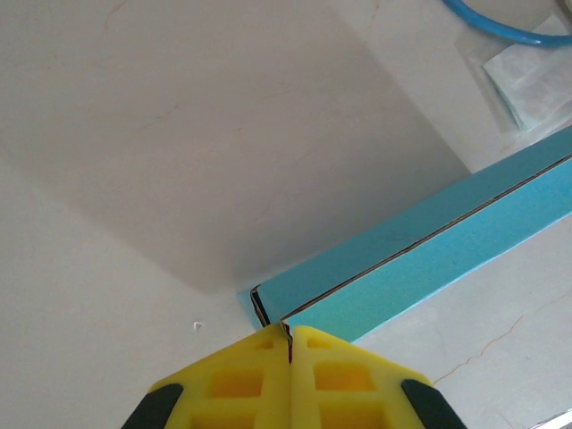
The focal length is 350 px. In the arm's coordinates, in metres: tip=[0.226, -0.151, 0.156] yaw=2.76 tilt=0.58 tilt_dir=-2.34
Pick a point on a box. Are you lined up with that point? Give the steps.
Box: at (429, 259)
Where the gripper would land: (241, 286)
Offset right in the picture ≈ 0.043 m
Offset up in the picture ≈ 0.021 m
Picture right, in the arm's axes = (cos(yaw), sin(yaw)) = (cos(2.76), sin(2.76)) = (-0.928, 0.372)
Picture up, in the arm's axes = (-sin(yaw), cos(yaw)) = (-0.372, -0.928)
Move = offset right × picture right + offset up × picture up = 0.043 × (-0.928, 0.372) + 0.021 × (-0.372, -0.928) = (-0.048, -0.003) m
Goal = tip + move = (0.226, -0.151) + (-0.048, -0.003) = (0.178, -0.154) m
Distance to move = √((-0.048)² + (-0.003)²) = 0.048 m
Lined up (within 0.02 m)? 0.048 ≥ 0.02, so no
